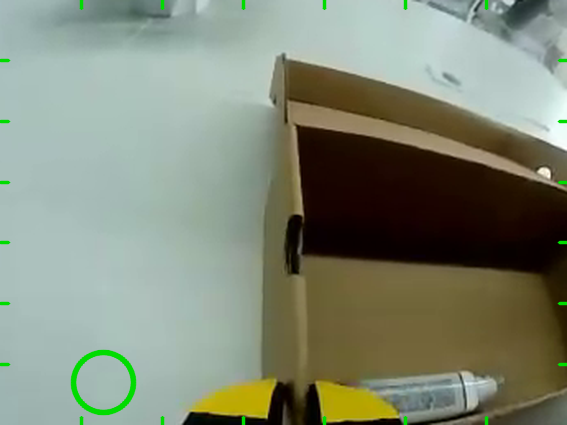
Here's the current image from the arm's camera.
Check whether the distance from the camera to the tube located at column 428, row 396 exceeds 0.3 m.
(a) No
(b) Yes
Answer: (a) No
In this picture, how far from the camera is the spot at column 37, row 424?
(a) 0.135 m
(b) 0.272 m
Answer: (a) 0.135 m
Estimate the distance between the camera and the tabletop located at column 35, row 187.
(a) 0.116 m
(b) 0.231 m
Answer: (b) 0.231 m
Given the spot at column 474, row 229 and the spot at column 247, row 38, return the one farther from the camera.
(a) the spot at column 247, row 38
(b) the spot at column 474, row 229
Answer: (a) the spot at column 247, row 38
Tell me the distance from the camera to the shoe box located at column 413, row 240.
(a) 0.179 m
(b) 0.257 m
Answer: (b) 0.257 m
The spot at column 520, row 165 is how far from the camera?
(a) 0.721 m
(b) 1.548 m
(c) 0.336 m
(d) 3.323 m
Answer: (c) 0.336 m
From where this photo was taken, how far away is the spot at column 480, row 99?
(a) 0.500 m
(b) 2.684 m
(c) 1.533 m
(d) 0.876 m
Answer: (a) 0.500 m
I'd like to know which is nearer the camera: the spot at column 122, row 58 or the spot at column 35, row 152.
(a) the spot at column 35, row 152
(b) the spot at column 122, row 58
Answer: (a) the spot at column 35, row 152
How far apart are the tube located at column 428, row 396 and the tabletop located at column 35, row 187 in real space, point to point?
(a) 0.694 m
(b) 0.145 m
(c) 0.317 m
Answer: (c) 0.317 m
